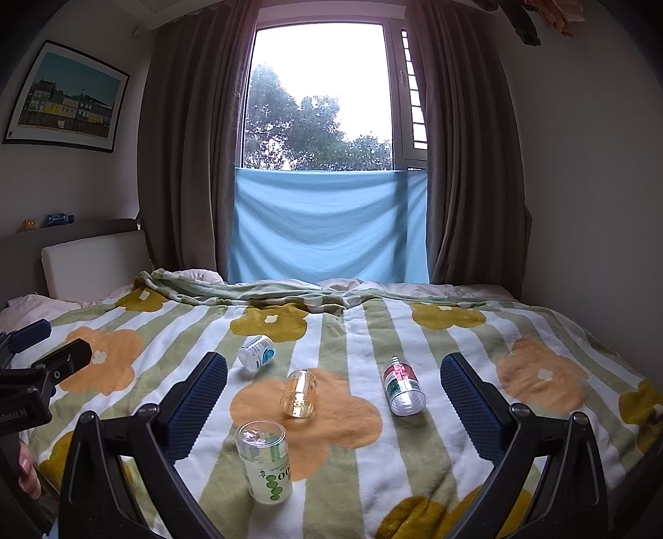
Question: Measure the white-and-blue bottle at pixel (257, 352) to the green-and-white striped blanket at pixel (414, 476), straight line.
Answer: 16.4 inches or so.

Question: How far away does the green-and-white striped blanket at pixel (414, 476) sit from the point where this was shot?
Answer: 10.5 inches, roughly.

Question: Could you tell me how far apart the red-labelled bottle at pixel (403, 387) and the spot at (403, 451) really are?
Answer: Approximately 4.8 inches.

Question: I need the depth offset of the spot at (166, 205) relative to the white-and-blue bottle at pixel (257, 352), please.
Answer: Just about 22.6 inches.

Question: From where this photo was taken, how far away is the red-labelled bottle at pixel (403, 387)?
Answer: Estimated at 16.2 inches.

Question: What's farther from the viewpoint: the spot at (226, 282) or the spot at (248, 365)?
Answer: The spot at (226, 282) is further.

Question: How far is the spot at (185, 411) from me, looking through this camera?
Answer: About 2.8 inches from the camera.

Question: The spot at (431, 202) is less than 70 inches from camera, true? Yes or no?
Answer: Yes.

